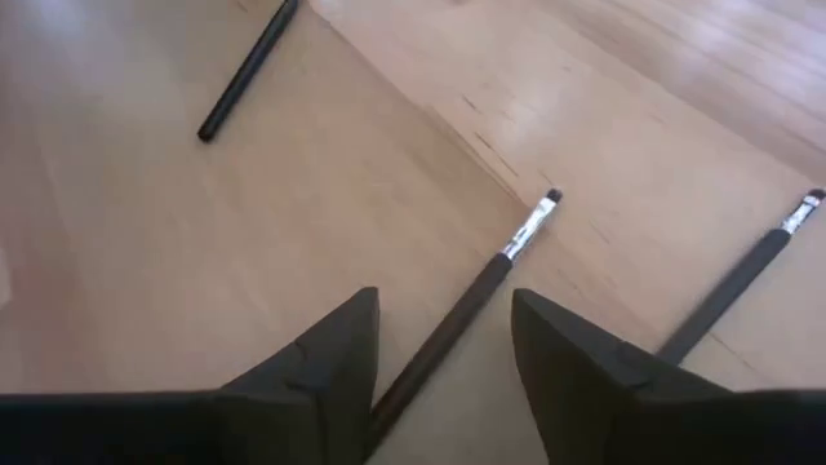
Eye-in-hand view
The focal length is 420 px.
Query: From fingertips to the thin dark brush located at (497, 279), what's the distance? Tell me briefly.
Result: The thin dark brush located at (497, 279) is located 2.0 cm from the end effector's fingertips.
